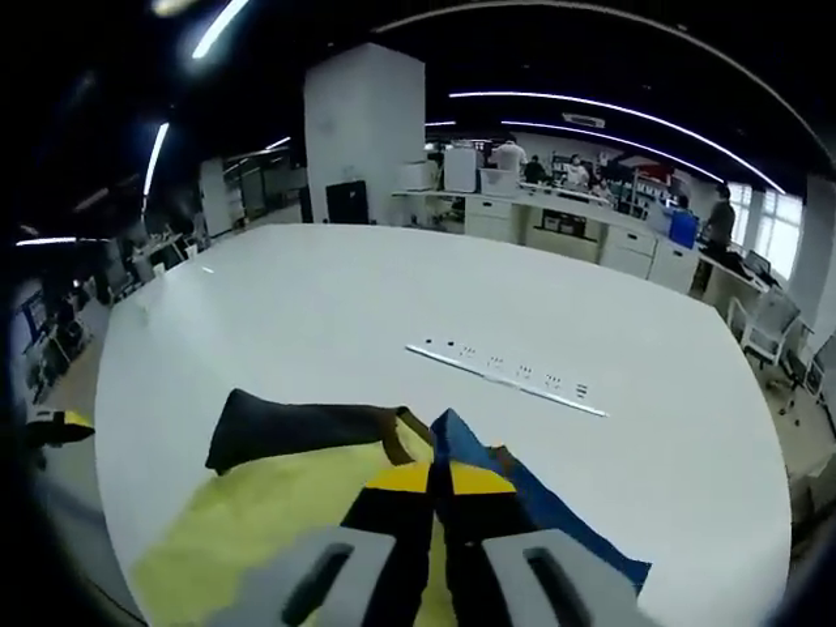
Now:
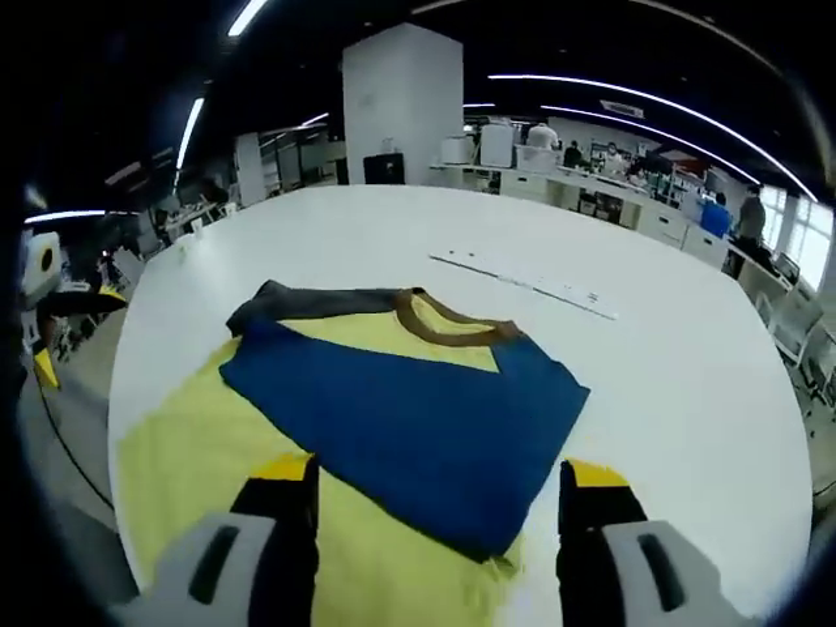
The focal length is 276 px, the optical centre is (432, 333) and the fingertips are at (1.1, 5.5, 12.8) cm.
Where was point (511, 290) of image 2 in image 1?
[497, 393]
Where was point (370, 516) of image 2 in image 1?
out of view
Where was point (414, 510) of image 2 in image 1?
out of view
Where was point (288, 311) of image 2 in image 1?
[266, 446]
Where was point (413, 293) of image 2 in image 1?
[397, 414]
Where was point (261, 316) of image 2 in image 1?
[240, 456]
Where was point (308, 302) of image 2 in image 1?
[287, 430]
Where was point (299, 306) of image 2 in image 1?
[278, 437]
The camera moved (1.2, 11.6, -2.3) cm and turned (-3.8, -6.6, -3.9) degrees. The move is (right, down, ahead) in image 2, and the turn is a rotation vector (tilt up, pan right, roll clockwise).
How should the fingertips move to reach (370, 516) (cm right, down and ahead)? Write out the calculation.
Same point in image 1: out of view, so can't triangulate
Estimated depth ≈ 13.7 cm
Right of the camera ≈ -3.8 cm
Down from the camera ≈ 11.0 cm
Offset = (right, down, depth) - fingertips = (-3.8, 11.0, 13.7) - (1.1, 5.5, 12.8) = (-4.9, 5.5, 0.9) cm
Would the fingertips close on that exact spot? no
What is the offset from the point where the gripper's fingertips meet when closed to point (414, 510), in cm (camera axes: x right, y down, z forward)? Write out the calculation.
Same point in image 1: out of view, so can't triangulate
Estimated depth ≈ 14.0 cm
Right of the camera ≈ -1.1 cm
Down from the camera ≈ 10.5 cm
Offset = (right, down, depth) - fingertips = (-1.1, 10.5, 14.0) - (1.1, 5.5, 12.8) = (-2.2, 5.0, 1.2) cm
Would the fingertips close on that exact spot? no
